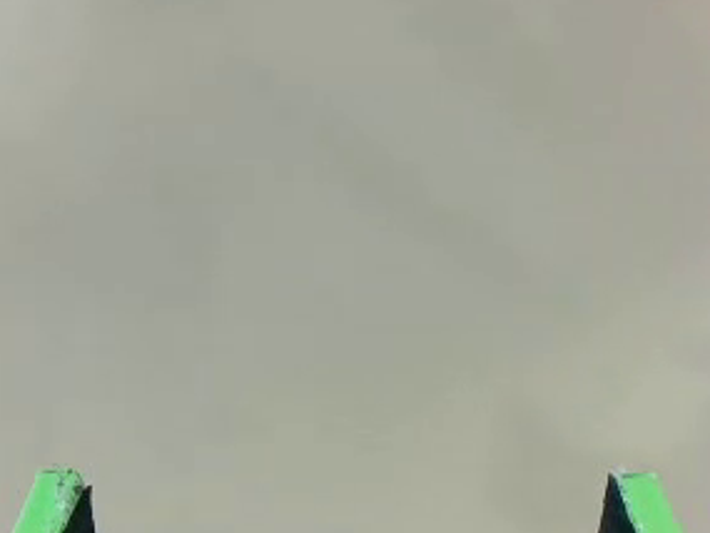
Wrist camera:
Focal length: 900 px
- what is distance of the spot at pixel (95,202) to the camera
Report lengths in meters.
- 0.437 m
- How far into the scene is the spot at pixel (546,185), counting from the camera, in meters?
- 0.459 m
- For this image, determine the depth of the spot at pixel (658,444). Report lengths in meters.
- 0.457 m
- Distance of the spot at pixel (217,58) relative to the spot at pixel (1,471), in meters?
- 0.235 m
